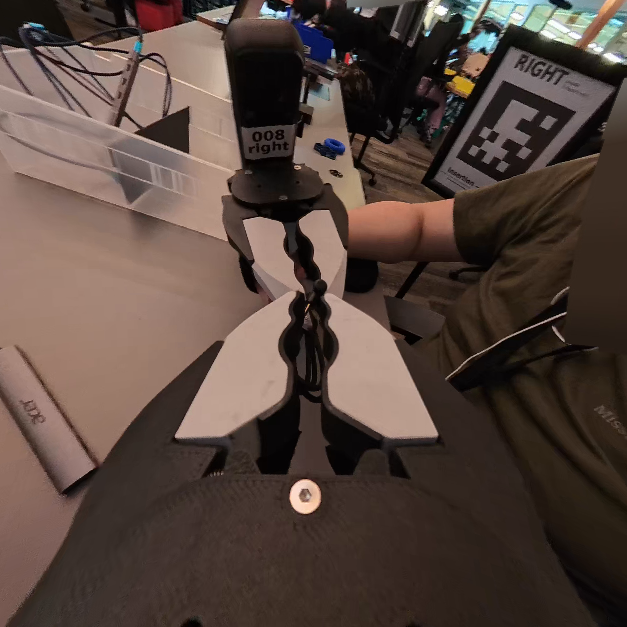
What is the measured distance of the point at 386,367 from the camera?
0.083m

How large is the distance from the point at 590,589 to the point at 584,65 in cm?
74.3

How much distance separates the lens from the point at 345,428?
68 mm

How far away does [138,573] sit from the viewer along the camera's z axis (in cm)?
4.1

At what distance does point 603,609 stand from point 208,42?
181.1 centimetres

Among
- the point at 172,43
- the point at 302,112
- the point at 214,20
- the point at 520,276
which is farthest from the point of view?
the point at 214,20

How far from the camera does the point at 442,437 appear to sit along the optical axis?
64 mm

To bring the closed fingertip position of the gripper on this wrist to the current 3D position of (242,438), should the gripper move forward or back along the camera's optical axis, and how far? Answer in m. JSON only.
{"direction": "back", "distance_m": 0.080}

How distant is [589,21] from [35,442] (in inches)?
311.05

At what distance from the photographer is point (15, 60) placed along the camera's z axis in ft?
0.959

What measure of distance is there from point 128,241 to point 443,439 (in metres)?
0.368

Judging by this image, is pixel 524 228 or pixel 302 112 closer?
pixel 524 228

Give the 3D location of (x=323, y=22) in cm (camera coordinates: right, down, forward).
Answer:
(5.7, -160.2, 144.7)

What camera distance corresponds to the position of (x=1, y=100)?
0.832ft

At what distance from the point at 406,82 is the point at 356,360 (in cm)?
224.5

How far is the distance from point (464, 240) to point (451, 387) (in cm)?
36.7

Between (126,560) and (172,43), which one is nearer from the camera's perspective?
(126,560)

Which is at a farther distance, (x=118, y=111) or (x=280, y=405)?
(x=118, y=111)

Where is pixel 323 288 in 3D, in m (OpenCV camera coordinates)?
(0.005, -0.013, 0.141)

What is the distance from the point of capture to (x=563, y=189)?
28.7 centimetres

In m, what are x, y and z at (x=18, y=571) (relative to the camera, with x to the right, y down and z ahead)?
(-0.163, 0.143, 0.145)

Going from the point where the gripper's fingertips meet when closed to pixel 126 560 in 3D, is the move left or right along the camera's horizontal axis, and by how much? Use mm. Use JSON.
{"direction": "left", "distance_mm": 30}

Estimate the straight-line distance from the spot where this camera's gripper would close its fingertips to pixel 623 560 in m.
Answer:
0.301

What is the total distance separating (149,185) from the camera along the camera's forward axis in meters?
0.307

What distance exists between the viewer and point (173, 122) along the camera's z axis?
381mm

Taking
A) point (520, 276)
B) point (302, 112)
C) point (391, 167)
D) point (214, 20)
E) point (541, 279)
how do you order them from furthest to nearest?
point (391, 167)
point (214, 20)
point (302, 112)
point (520, 276)
point (541, 279)

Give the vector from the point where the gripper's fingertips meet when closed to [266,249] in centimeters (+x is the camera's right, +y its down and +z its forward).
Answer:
(-3.1, -3.4, 3.1)
